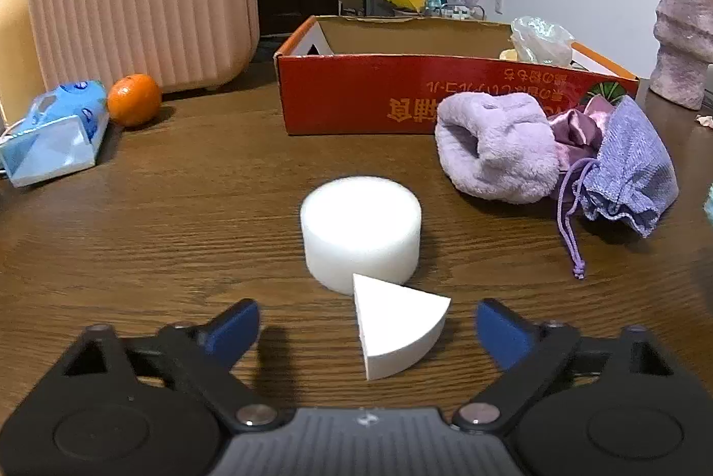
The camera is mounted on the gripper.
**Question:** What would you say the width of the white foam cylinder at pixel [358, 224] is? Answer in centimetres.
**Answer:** 5.4 cm

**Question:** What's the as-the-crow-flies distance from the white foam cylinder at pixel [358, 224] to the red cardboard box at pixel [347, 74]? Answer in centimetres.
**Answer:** 15.5 cm

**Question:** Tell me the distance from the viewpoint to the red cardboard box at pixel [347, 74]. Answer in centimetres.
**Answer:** 28.0 cm

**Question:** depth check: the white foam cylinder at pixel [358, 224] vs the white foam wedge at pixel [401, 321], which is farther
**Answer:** the white foam cylinder

